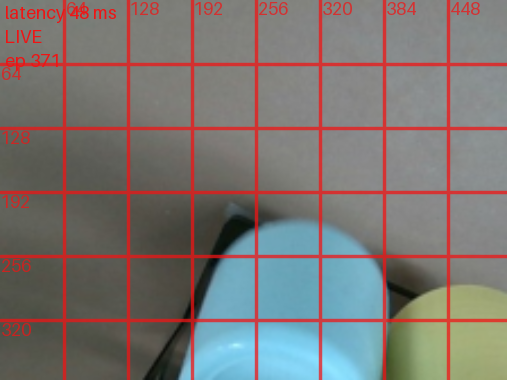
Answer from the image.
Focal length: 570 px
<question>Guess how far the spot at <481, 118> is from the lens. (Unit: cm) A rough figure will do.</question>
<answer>I'd say 30 centimetres.</answer>
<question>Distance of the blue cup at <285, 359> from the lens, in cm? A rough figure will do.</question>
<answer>The blue cup at <285, 359> sits about 16 centimetres away.</answer>
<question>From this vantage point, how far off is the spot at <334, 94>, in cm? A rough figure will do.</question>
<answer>30 centimetres from the camera.</answer>
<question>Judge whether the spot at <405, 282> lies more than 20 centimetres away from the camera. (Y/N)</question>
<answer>Y.</answer>
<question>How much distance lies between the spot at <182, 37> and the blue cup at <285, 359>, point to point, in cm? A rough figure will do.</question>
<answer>It's about 20 centimetres.</answer>
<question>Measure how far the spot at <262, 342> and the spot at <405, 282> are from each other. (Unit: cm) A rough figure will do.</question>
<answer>I get 17 centimetres.</answer>
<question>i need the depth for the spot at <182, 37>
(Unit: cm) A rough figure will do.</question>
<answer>About 30 centimetres from the camera.</answer>
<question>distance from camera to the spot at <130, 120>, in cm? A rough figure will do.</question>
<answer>31 centimetres.</answer>
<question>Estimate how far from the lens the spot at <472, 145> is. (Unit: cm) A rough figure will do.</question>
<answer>It's about 30 centimetres away.</answer>
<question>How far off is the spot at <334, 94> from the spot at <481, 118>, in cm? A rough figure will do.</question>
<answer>Best guess: 8 centimetres.</answer>
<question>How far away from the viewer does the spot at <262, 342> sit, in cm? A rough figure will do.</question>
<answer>16 centimetres or so.</answer>
